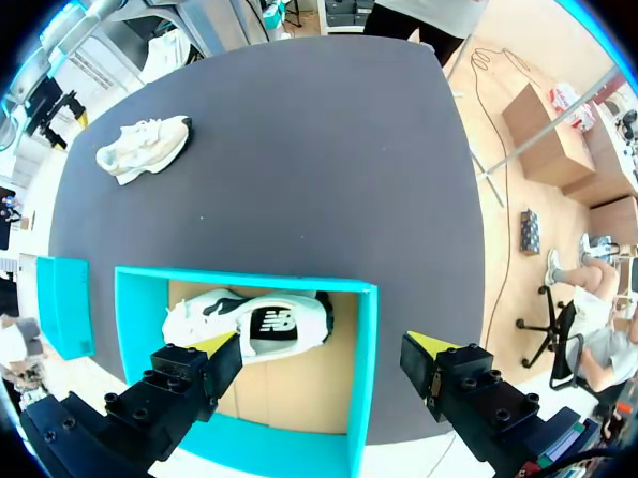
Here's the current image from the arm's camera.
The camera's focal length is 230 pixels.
More than 20cm between the camera and the spot at (365, 142)? Answer yes or no. -> yes
What's the depth of the spot at (379, 327) in this frame in centimeters? Number only. -> 33.2
I'd like the distance from the camera to the spot at (517, 278). [centimeters] Number only. -> 98.8
Find the distance between the spot at (453, 386) and the camera. [centimeters] Number only. -> 5.5
Order the spot at (323, 355) and the spot at (181, 232) by distance to the camera: which is closest? -> spot at (323, 355)
